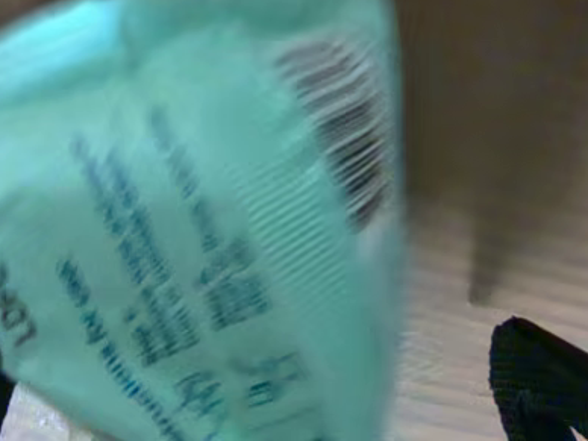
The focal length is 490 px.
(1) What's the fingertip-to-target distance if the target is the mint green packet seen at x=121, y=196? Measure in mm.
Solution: 56
